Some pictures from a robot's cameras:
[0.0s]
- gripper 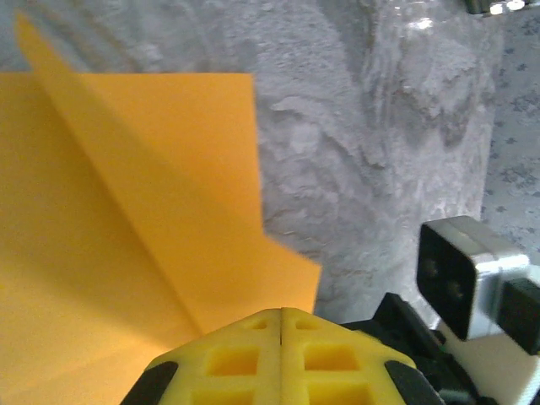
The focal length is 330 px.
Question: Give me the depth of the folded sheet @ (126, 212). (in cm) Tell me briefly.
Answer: 10.2 cm from the camera.

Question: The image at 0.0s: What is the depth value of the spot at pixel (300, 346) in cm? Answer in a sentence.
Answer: I'd estimate 6.9 cm.

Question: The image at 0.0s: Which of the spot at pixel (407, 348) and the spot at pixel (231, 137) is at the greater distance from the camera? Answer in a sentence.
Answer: I think the spot at pixel (407, 348).

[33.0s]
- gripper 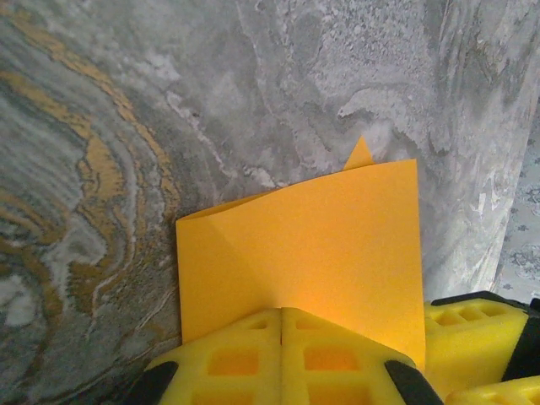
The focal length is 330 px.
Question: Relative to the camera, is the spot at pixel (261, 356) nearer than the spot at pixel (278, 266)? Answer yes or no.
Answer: Yes.

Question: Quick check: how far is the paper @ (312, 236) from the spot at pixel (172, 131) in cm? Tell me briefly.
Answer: Looks like 5.2 cm.

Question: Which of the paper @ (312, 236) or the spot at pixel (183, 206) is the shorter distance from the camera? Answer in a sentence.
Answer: I'd say the spot at pixel (183, 206).

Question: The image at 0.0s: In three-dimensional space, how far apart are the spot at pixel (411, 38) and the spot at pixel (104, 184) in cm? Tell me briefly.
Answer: 23.3 cm or so.

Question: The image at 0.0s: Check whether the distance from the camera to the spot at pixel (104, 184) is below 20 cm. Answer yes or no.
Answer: Yes.

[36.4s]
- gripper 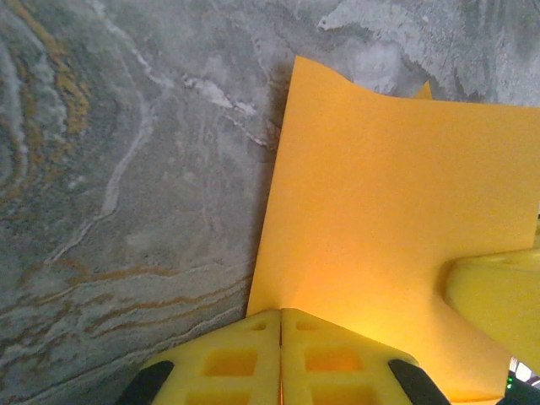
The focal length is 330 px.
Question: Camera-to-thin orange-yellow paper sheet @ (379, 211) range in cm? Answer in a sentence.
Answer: I'd estimate 9.9 cm.

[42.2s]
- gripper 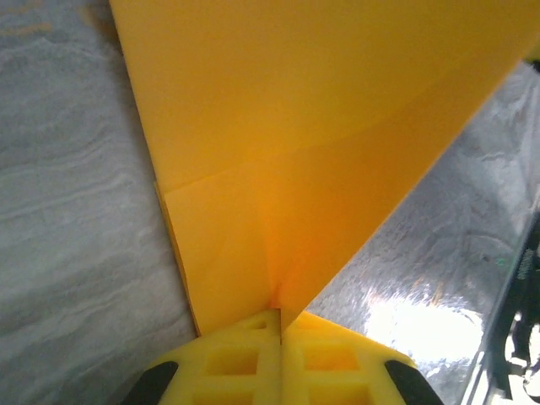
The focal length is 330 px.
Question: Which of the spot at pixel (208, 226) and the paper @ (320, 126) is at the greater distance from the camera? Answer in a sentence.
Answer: The farther one is the paper @ (320, 126).

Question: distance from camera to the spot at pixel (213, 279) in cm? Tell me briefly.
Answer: Somewhere near 8.2 cm.

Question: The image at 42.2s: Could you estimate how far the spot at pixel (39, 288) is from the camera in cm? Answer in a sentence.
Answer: I'd estimate 5.9 cm.

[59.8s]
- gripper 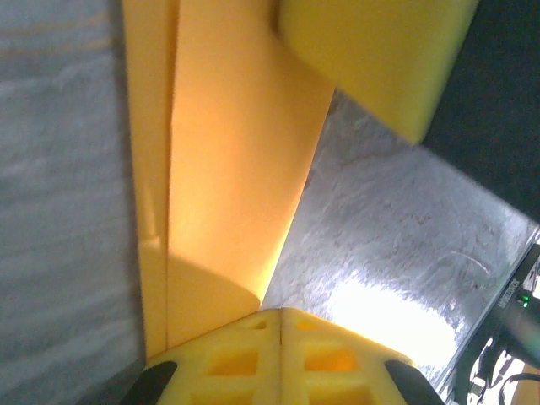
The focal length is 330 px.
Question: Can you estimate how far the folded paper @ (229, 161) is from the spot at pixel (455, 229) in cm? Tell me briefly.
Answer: Somewhere around 15.9 cm.

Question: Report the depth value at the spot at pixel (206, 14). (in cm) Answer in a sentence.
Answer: It's 6.1 cm away.

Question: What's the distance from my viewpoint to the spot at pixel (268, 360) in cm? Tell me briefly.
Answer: Looks like 6.4 cm.

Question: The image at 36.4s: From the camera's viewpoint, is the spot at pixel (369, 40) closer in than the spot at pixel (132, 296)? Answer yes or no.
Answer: No.

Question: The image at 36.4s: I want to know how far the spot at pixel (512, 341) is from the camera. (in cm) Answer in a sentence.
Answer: That's 9.1 cm.

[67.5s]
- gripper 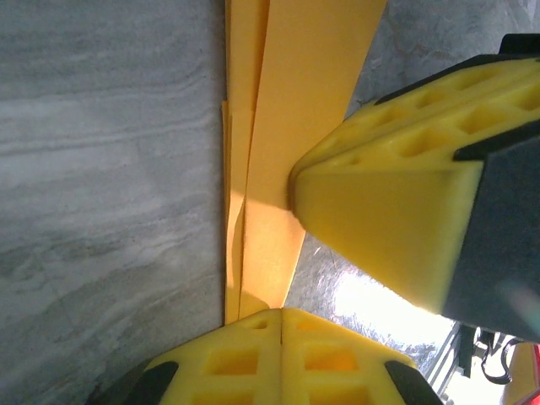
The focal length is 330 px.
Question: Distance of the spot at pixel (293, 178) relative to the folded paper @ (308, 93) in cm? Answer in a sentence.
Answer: It's about 2.2 cm.

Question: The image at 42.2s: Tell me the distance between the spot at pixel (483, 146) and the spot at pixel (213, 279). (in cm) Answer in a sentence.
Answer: The distance is about 22.0 cm.

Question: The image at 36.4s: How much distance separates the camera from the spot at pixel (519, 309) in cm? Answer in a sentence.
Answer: The camera is 9.0 cm from the spot at pixel (519, 309).

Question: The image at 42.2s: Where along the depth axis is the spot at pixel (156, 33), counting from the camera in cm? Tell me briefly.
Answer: Estimated at 7.0 cm.

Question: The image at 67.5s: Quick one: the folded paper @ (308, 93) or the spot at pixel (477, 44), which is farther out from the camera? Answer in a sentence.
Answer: I'd go with the spot at pixel (477, 44).

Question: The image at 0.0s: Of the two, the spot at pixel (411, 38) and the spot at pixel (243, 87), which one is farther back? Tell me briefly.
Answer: Farther: the spot at pixel (411, 38)

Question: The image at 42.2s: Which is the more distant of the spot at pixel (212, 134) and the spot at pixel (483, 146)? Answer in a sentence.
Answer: The spot at pixel (483, 146) lies farther out.

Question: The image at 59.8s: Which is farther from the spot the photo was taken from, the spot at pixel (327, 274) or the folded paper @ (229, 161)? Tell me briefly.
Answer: The spot at pixel (327, 274).

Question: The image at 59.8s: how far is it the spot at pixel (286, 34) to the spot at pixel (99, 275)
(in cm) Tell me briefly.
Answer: Best guess: 6.0 cm.

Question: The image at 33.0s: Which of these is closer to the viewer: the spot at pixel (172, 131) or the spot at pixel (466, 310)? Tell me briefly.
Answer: Looks like the spot at pixel (172, 131).

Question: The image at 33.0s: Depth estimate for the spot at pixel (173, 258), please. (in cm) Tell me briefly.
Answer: 6.6 cm, roughly.

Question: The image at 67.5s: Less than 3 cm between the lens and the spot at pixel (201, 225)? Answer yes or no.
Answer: No.

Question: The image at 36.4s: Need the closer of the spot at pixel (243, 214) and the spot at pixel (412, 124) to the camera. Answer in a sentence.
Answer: The spot at pixel (243, 214) is the nearer one.

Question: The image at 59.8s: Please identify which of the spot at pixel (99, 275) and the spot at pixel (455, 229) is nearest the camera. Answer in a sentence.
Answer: The spot at pixel (99, 275) is closer to the camera.

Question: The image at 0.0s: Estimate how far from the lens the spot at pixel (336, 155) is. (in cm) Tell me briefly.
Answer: Roughly 18.5 cm from the viewpoint.

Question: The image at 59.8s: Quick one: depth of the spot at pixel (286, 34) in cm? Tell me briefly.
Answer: Depth: 6.8 cm.

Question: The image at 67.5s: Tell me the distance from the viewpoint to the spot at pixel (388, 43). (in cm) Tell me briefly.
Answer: 10.8 cm.

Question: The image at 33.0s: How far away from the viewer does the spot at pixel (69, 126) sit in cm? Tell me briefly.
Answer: Estimated at 4.7 cm.

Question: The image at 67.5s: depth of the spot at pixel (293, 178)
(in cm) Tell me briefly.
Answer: Around 8.2 cm.

